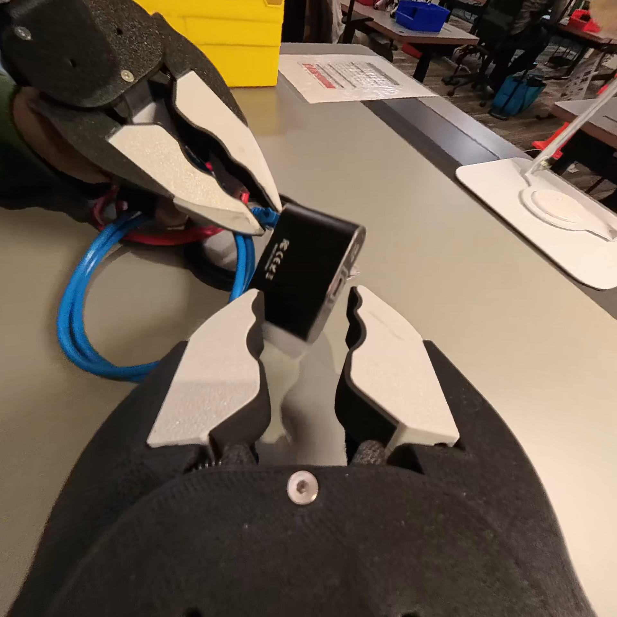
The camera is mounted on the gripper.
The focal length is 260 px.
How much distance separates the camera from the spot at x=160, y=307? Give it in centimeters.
Approx. 19.9 cm
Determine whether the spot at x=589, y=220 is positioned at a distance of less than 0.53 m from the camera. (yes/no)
Yes
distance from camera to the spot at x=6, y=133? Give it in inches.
Approx. 7.0 in
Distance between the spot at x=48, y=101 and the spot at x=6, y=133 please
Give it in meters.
Approx. 0.092 m
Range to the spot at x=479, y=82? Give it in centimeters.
Approx. 322.9 cm
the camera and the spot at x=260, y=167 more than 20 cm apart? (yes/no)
No
